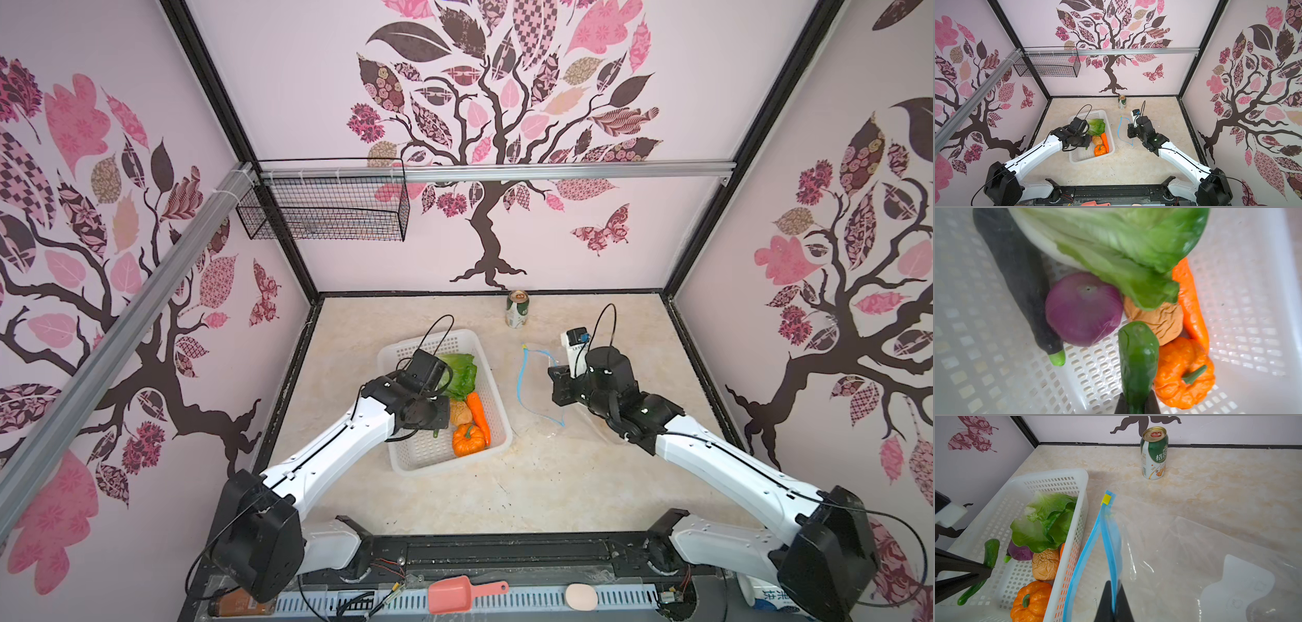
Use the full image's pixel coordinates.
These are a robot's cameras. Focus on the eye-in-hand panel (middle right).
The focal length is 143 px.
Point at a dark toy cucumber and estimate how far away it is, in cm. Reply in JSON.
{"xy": [1016, 275], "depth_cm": 13.8}
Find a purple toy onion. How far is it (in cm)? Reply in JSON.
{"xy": [1082, 311], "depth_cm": 12.5}
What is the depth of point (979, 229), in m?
0.132
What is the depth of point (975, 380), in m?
0.105
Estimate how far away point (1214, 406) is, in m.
0.172
